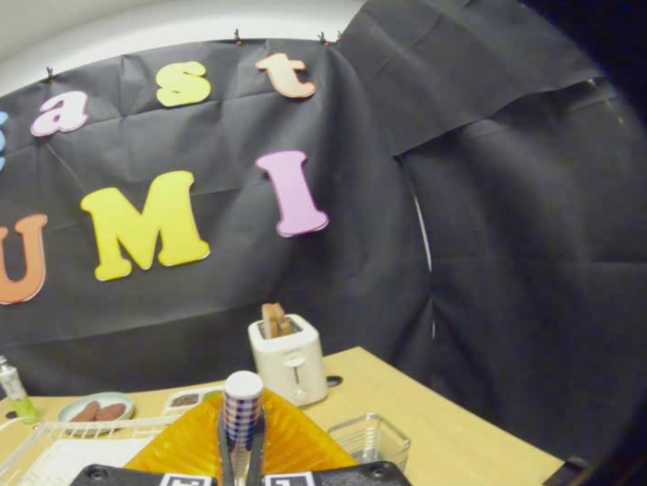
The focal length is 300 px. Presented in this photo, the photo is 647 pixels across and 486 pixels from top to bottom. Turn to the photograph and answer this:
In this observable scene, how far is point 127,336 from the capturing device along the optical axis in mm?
651

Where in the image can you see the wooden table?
(473,471)

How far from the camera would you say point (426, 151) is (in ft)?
2.977

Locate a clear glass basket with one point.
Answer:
(372, 439)

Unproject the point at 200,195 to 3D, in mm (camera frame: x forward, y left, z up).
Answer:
(801, 346, 166)

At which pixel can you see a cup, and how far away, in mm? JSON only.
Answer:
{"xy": [243, 407], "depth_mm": 74}

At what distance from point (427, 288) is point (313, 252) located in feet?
1.475

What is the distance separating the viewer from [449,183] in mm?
861

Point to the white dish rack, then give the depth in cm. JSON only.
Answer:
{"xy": [49, 462], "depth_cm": 18.1}

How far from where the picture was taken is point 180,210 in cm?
77.2

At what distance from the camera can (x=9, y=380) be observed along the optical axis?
28.0 cm

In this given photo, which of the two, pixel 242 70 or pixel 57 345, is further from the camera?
pixel 242 70

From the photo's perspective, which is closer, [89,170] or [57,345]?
[57,345]

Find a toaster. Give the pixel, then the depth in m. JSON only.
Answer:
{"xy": [289, 360], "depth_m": 0.492}

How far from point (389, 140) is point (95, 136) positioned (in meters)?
1.004

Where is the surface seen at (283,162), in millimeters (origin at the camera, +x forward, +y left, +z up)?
(907, 112, 294)

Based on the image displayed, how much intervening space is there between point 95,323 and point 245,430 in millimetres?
829

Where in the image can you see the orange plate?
[289, 443]

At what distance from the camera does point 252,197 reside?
33.75 inches

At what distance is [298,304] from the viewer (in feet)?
2.843

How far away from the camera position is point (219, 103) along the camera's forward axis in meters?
0.867

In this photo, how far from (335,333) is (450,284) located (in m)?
0.431

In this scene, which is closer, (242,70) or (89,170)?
(89,170)
